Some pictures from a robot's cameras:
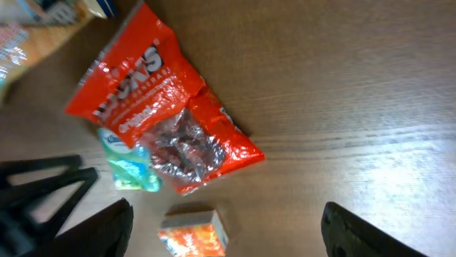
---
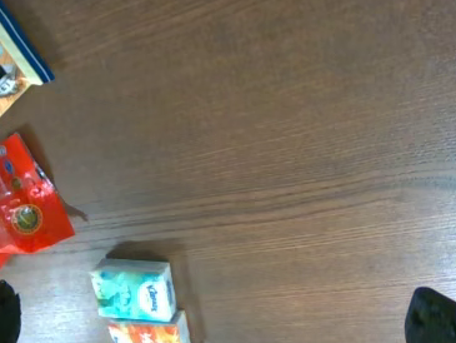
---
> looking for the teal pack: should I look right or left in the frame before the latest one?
Left
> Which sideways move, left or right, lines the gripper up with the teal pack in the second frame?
Left
